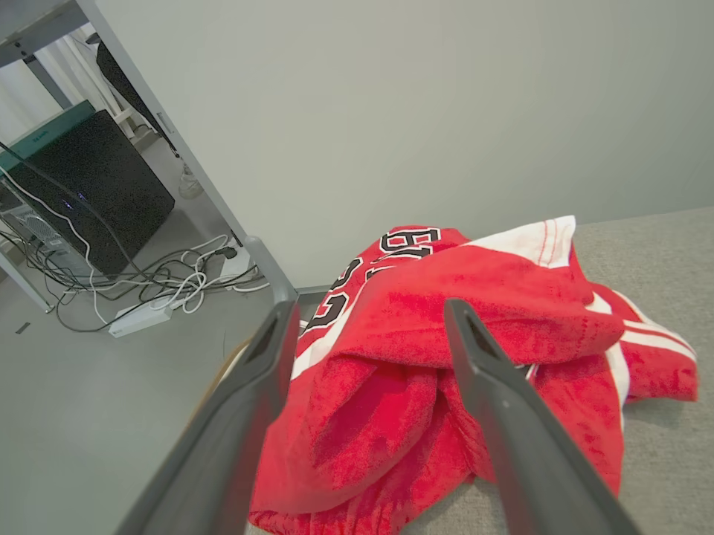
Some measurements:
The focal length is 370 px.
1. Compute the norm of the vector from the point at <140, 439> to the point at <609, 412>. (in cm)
95.4
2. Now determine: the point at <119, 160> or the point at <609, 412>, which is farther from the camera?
point at <119, 160>
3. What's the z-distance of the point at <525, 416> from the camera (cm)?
6.4
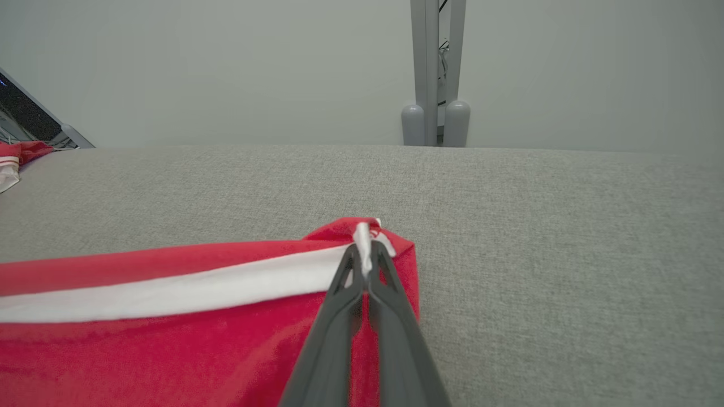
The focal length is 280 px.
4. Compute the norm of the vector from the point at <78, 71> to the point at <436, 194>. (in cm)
83.1
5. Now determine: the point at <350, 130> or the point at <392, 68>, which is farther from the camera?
point at <350, 130>
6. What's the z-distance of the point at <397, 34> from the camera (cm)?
38.2
